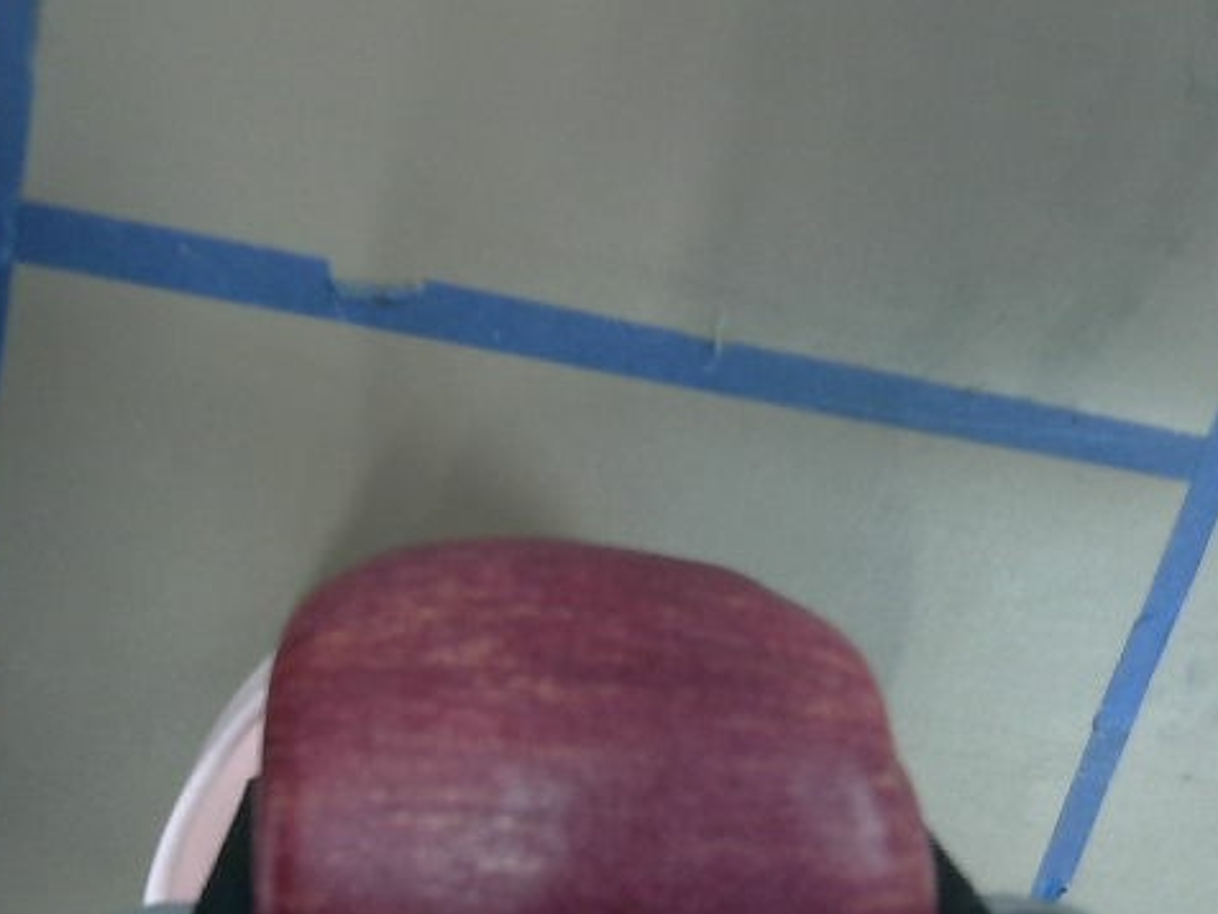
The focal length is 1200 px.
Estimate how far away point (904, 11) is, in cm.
20.8
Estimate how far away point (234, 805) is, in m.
0.198
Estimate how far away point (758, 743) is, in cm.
12.2
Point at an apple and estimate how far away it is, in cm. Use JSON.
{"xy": [597, 881], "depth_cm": 11.5}
